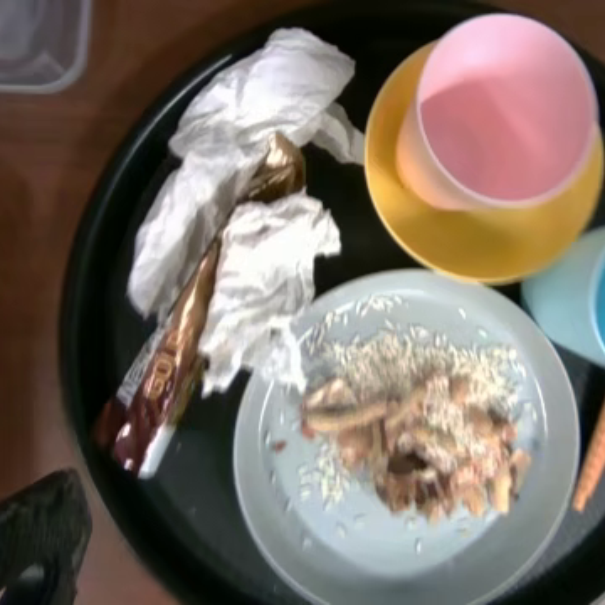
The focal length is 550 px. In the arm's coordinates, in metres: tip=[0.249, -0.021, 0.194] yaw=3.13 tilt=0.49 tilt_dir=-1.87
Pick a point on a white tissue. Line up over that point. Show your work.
White tissue: pixel (273, 94)
Going straight down, the gripper lands at: (301, 373)
Offset right in the image ≈ -0.016 m
Offset up in the image ≈ 0.138 m
Image right, in the arm's axes = (cos(yaw), sin(yaw)) = (cos(3.13), sin(3.13)) = (-1.000, 0.012)
Image up, in the arm's axes = (-sin(yaw), cos(yaw)) = (-0.012, -1.000)
Move = offset right × image right + offset up × image up = -0.016 × (-1.000, 0.012) + 0.138 × (-0.012, -1.000) = (0.014, -0.138) m
New position = tip + move = (0.249, -0.021) + (0.014, -0.138) = (0.263, -0.159) m
Length of the move = √(0.014² + (-0.138)²) = 0.139 m
Lined up already (within 0.02 m)? 0.139 ≥ 0.02, so no
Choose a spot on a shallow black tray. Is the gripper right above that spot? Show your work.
Shallow black tray: pixel (175, 511)
Going straight down, the gripper lands at: (301, 373)
Offset right in the image ≈ -0.065 m
Offset up in the image ≈ -0.075 m
Image right, in the arm's axes = (cos(yaw), sin(yaw)) = (cos(3.13), sin(3.13)) = (-1.000, 0.012)
Image up, in the arm's axes = (-sin(yaw), cos(yaw)) = (-0.012, -1.000)
Move = offset right × image right + offset up × image up = -0.065 × (-1.000, 0.012) + (-0.075) × (-0.012, -1.000) = (0.066, 0.074) m
New position = tip + move = (0.249, -0.021) + (0.066, 0.074) = (0.315, 0.053) m
Length of the move = √(0.066² + 0.074²) = 0.099 m
Lined up (within 0.02 m)? 0.099 ≥ 0.02, so no
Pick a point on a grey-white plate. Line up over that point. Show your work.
Grey-white plate: pixel (353, 553)
Going straight down, the gripper lands at: (301, 373)
Offset right in the image ≈ 0.030 m
Offset up in the image ≈ -0.103 m
Image right, in the arm's axes = (cos(yaw), sin(yaw)) = (cos(3.13), sin(3.13)) = (-1.000, 0.012)
Image up, in the arm's axes = (-sin(yaw), cos(yaw)) = (-0.012, -1.000)
Move = offset right × image right + offset up × image up = 0.030 × (-1.000, 0.012) + (-0.103) × (-0.012, -1.000) = (-0.029, 0.103) m
New position = tip + move = (0.249, -0.021) + (-0.029, 0.103) = (0.220, 0.082) m
Length of the move = √((-0.029)² + 0.103²) = 0.107 m
Lined up already (within 0.02 m)? 0.107 ≥ 0.02, so no
